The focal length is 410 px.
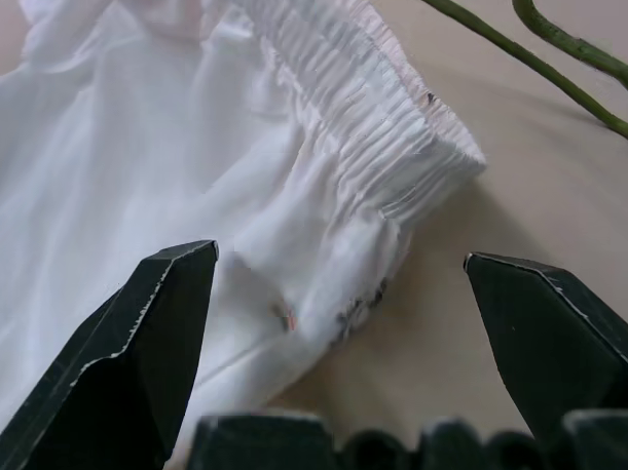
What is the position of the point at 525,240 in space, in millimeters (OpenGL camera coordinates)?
(71, -2, -136)

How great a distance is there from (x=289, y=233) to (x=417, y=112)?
0.046 m

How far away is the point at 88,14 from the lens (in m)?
0.216

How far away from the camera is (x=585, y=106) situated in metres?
0.151

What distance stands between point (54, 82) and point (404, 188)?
8.43 inches

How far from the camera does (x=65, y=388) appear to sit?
0.053 m

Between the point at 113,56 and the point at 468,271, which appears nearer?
the point at 468,271

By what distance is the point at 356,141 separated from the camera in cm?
10.4

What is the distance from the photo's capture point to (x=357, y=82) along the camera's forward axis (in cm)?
10.5

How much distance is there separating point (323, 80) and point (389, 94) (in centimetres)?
2.1

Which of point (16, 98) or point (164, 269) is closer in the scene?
point (164, 269)

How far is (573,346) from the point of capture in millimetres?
65

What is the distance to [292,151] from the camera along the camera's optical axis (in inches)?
4.84

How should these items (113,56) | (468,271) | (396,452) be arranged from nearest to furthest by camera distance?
(396,452)
(468,271)
(113,56)

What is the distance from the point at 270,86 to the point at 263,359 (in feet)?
0.279

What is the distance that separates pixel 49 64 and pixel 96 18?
0.123 ft

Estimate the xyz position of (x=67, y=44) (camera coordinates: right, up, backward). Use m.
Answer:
(-0.135, 0.105, -0.219)

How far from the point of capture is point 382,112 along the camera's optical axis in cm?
10.0

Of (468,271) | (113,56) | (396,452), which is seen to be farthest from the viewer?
(113,56)

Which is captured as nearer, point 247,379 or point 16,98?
point 247,379

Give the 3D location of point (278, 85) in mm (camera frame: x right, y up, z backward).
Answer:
(-11, 48, -129)

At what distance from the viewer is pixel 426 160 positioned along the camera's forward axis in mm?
95

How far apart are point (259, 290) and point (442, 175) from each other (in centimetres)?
5.7
